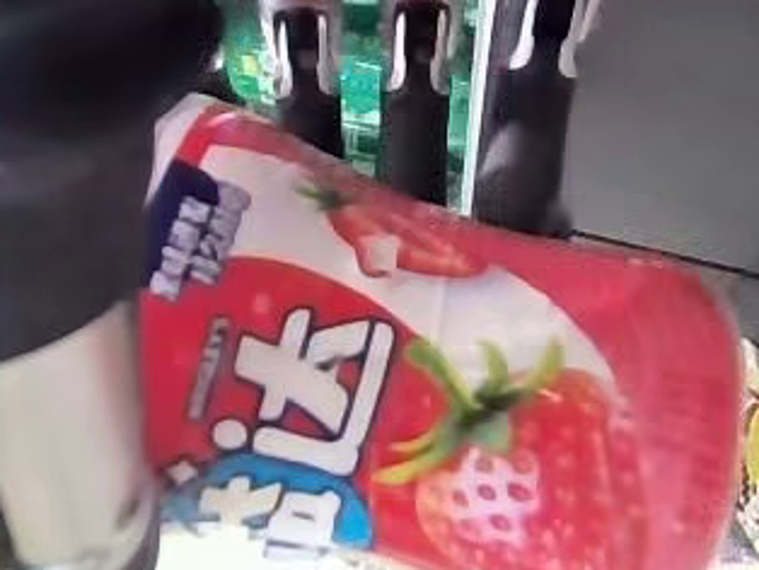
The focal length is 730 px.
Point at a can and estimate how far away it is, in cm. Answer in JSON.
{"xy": [458, 421], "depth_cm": 9.5}
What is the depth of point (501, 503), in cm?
9.4
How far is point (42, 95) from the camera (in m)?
0.056
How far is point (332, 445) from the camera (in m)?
0.095
